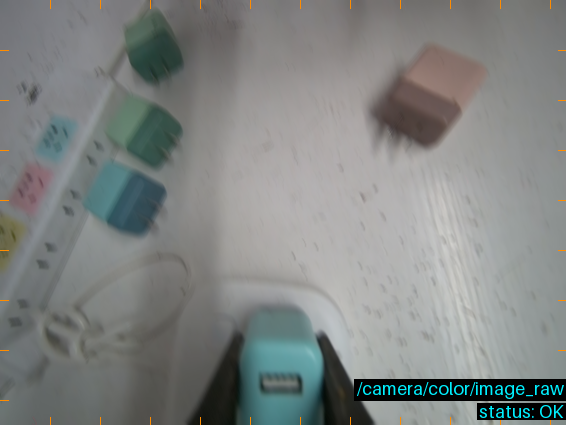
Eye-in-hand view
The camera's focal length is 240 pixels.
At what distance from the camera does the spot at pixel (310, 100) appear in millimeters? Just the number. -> 189
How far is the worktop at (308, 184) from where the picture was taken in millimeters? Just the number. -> 174
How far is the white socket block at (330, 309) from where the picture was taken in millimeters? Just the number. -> 144
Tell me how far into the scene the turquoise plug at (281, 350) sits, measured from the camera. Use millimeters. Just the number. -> 74
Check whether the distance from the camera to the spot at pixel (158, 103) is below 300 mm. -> yes
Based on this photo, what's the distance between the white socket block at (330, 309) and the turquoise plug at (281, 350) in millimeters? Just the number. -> 77
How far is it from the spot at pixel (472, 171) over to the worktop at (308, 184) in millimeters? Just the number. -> 105
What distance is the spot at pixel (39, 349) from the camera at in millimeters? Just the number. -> 170
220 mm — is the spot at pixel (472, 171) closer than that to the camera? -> yes
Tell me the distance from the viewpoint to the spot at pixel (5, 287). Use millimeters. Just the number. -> 170
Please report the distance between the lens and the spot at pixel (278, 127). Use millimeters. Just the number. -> 189
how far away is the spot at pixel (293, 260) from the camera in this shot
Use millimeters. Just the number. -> 164
